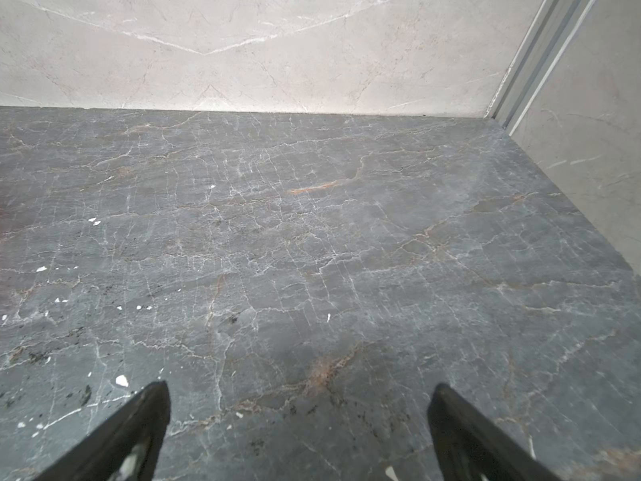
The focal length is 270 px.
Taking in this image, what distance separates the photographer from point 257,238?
0.234 meters

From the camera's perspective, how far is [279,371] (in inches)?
6.62

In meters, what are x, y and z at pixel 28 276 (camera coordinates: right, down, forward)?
(-0.227, 0.026, 0.193)

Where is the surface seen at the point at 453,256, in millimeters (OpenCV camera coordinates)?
(112, 13, 237)

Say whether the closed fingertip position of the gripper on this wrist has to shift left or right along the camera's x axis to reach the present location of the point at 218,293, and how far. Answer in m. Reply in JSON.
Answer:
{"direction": "left", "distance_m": 0.070}

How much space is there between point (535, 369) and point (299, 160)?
264 mm

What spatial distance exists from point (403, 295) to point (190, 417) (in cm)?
15.9

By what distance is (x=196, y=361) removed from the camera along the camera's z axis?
167 mm

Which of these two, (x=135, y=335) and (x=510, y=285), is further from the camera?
(x=510, y=285)

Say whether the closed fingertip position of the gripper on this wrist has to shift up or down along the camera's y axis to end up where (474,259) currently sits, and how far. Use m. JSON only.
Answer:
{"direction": "up", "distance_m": 0.035}

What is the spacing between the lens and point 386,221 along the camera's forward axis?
0.258 m

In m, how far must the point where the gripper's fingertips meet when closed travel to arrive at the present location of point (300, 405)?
0.075

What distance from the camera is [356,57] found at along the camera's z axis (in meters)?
0.367

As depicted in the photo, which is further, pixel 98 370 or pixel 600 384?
pixel 600 384

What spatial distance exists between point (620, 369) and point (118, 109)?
22.30 inches

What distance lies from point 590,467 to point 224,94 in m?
0.484

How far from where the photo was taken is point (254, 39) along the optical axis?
345mm

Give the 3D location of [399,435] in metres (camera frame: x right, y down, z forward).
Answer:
(0.043, 0.101, 0.153)

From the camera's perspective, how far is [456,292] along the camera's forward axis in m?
0.215

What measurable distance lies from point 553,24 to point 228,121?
0.426m

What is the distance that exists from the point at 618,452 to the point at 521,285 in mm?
98

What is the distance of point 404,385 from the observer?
170 millimetres

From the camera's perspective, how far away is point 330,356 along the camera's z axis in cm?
17.6

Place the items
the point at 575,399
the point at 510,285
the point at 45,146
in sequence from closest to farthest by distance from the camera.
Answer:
the point at 575,399 < the point at 510,285 < the point at 45,146

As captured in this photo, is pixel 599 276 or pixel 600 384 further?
pixel 599 276

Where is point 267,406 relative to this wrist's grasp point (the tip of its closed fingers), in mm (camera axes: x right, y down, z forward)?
(-24, 41, 61)

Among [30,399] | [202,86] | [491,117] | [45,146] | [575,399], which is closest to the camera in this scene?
[30,399]
